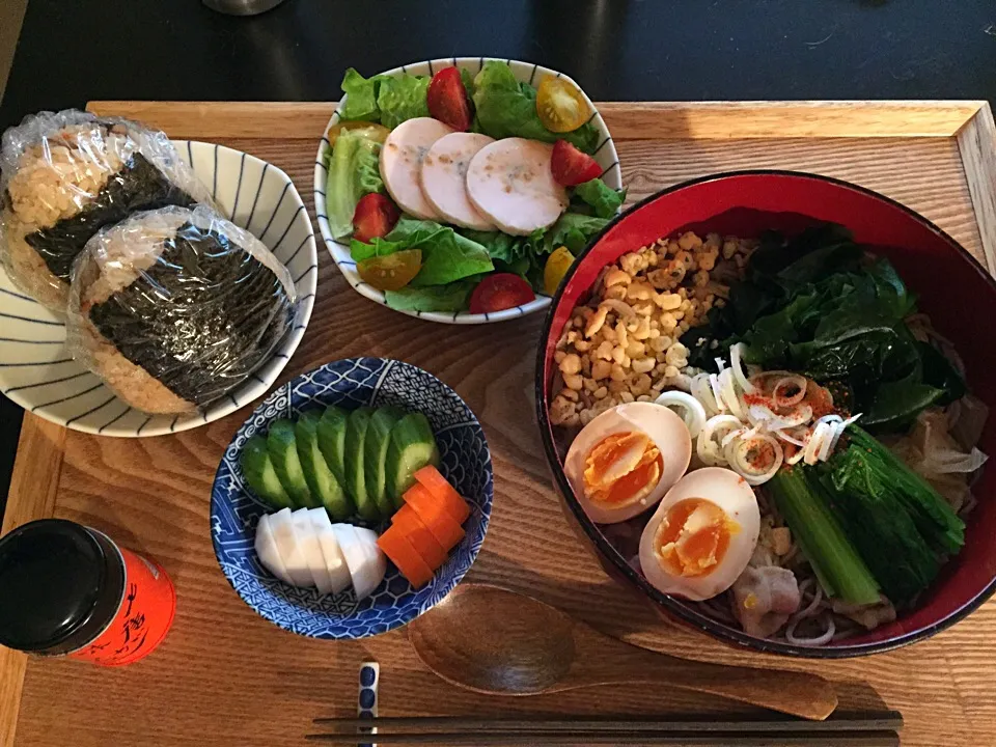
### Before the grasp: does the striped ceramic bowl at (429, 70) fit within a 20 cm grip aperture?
Yes

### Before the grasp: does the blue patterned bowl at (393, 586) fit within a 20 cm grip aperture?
Yes

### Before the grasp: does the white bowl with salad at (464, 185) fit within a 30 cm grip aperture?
Yes

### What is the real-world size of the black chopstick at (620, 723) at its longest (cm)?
Roughly 21.6 cm

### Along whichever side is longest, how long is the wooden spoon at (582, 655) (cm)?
Roughly 16.6 cm

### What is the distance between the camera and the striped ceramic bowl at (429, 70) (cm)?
Roughly 50.8 cm

